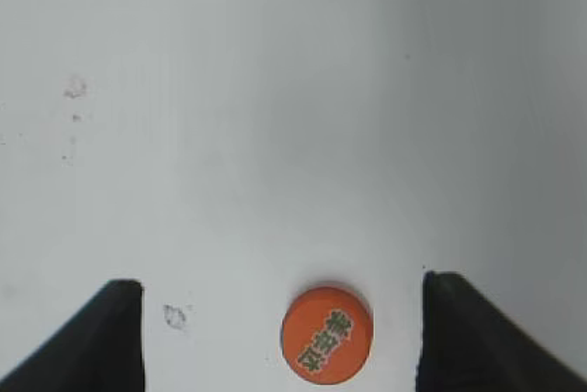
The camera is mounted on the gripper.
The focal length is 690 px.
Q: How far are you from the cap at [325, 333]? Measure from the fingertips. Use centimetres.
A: 9.7 cm.
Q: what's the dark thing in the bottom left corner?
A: a gripper finger
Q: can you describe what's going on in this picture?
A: a round orange cap with pale writing on it is seen from above against a plain whitish-grey surface. the surface has a few dark scuffs and specks. two dark gripper fingers poke in at the bottom, one on each side of the cap.
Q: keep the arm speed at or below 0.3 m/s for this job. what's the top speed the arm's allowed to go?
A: the arm can go up to 0.3 m/s.
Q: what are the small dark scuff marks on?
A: they're on the plain whitish-grey surface.
